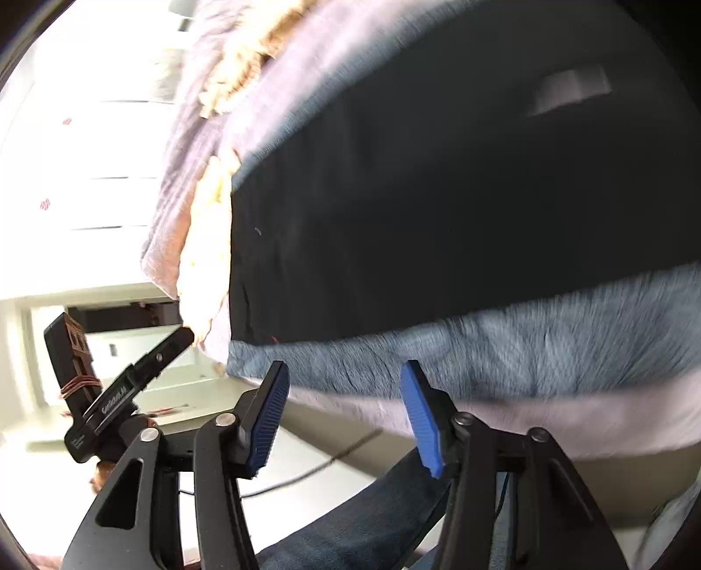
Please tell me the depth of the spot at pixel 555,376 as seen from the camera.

roughly 4.2in

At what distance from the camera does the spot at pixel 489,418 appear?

roughly 5.6in

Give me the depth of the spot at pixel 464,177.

roughly 5.8in

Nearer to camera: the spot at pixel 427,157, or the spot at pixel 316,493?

the spot at pixel 427,157

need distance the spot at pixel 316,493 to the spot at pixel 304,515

roughly 5.8in

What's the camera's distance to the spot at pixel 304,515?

roughly 37.4in

